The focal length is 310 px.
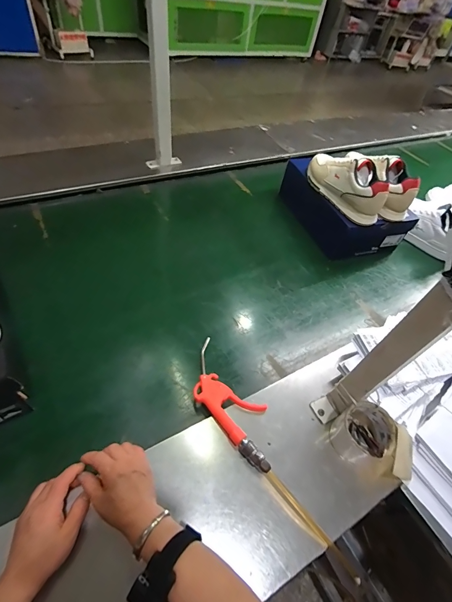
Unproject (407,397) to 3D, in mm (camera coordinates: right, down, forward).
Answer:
(328, 174, 555)

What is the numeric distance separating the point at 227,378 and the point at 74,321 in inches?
13.16

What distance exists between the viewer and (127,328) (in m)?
0.644

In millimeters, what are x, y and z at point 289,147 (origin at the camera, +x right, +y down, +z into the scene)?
(249, -596, 1194)

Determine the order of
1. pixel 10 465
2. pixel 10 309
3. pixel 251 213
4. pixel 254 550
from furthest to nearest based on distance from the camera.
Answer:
pixel 251 213 → pixel 10 309 → pixel 10 465 → pixel 254 550

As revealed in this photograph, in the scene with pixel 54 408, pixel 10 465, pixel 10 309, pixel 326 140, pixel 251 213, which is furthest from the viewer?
pixel 326 140

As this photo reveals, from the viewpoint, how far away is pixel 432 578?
0.602 m

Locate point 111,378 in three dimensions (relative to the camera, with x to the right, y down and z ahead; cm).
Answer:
(-21.5, 14.6, 57.6)

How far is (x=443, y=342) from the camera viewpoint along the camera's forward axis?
633mm

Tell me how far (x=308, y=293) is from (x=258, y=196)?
432 millimetres

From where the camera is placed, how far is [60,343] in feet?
1.931

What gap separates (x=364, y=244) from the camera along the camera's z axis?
2.815ft

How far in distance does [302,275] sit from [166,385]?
455mm

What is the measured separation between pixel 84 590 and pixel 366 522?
24.73 inches

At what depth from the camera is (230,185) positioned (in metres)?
1.031

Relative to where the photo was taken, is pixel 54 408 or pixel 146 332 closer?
pixel 54 408

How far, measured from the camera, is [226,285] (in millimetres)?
738

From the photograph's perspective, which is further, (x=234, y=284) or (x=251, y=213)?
(x=251, y=213)

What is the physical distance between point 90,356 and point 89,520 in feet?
0.880

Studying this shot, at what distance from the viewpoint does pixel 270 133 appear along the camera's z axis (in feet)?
4.033

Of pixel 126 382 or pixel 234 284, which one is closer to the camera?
pixel 126 382

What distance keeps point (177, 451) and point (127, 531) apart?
0.125 meters

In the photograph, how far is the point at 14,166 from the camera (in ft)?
2.955
